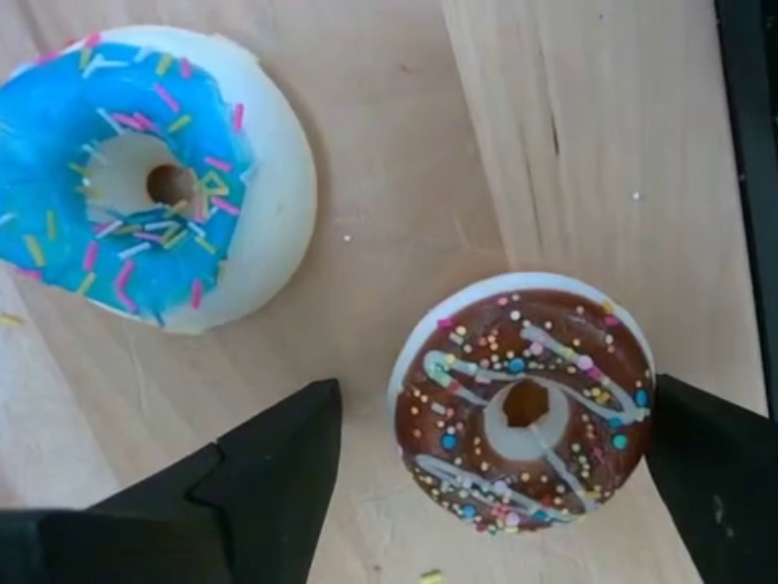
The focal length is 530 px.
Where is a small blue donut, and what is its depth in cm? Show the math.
Location: (112, 90)
Opposite edges: (59, 285), (148, 48)
Size in pixels = sqrt((148 - 59)^2 + (285 - 48)^2) = 253 px
Physical size: about 3.7 cm
Depth = focal length * physical size / size in pixels = 530 * 3.7 / 253 = 7.8 cm
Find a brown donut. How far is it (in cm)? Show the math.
Location: (525, 395)
Opposite edges: (398, 435), (652, 384)
Size in pixels = sqrt((652 - 398)^2 + (435 - 384)^2) = 259 px
Physical size: about 4.3 cm
Depth = focal length * physical size / size in pixels = 530 * 4.3 / 259 = 8.8 cm
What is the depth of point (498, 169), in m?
0.095
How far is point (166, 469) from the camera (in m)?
0.068
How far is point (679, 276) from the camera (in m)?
0.100
